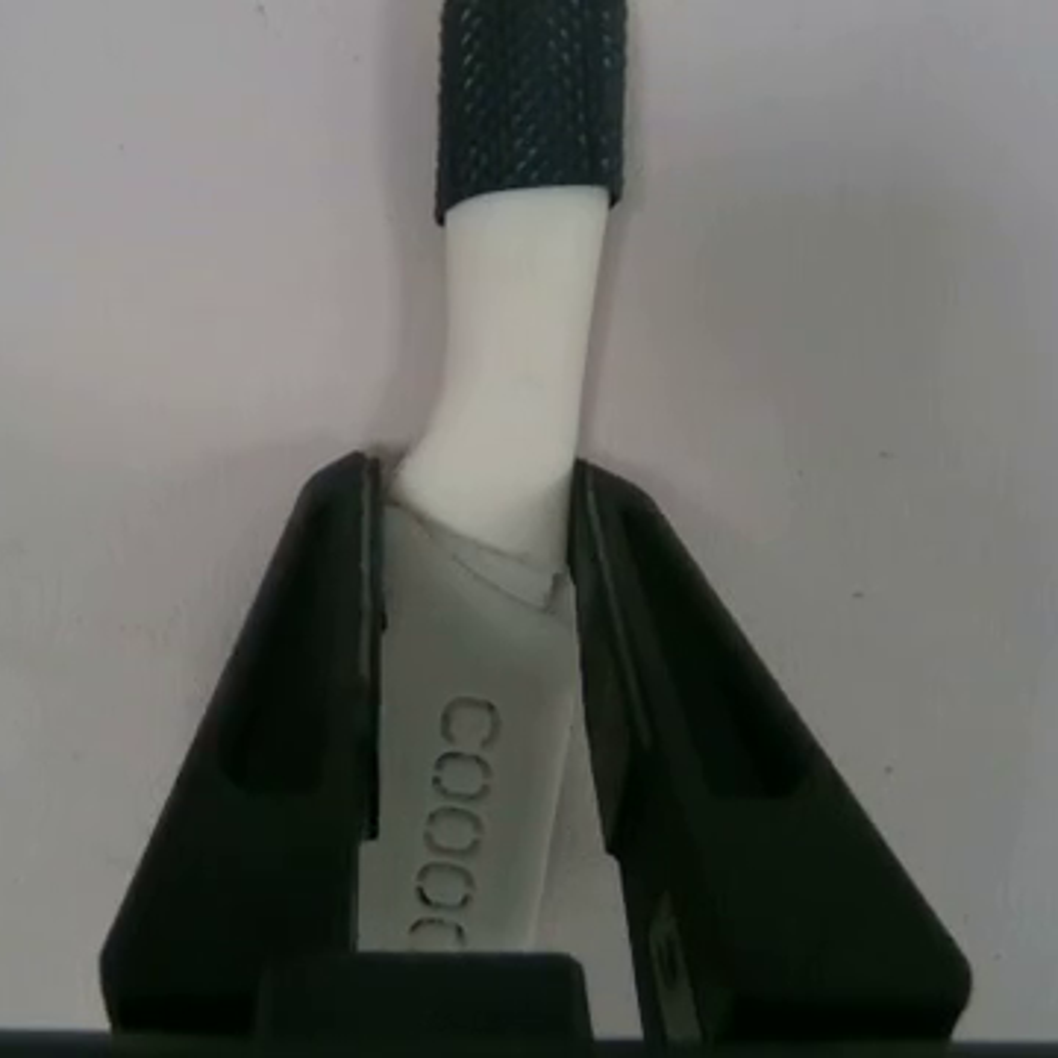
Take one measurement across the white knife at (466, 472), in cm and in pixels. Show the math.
Physical size ~ 2.2 cm
Edges: (401, 467), (567, 480)
Size in pixels = sqrt((567 - 401)**2 + (480 - 467)**2) = 167 px
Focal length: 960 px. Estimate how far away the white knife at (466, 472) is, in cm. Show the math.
Depth = focal length * physical size / size in pixels = 960 * 2.2 / 167 = 12.6 cm
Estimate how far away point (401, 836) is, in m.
0.125
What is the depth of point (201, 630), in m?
0.139
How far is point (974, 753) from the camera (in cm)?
14.5
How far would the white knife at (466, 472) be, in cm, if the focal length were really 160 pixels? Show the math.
Depth = focal length * physical size / size in pixels = 160 * 2.2 / 167 = 2.1 cm
